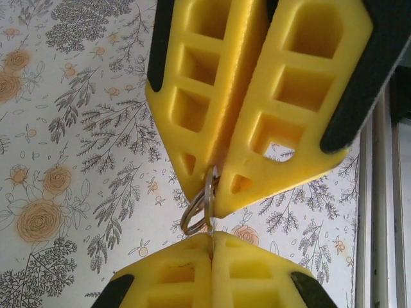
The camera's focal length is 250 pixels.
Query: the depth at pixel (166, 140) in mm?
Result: 72mm.
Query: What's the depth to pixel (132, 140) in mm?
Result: 280mm.
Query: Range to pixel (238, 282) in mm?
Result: 61mm.
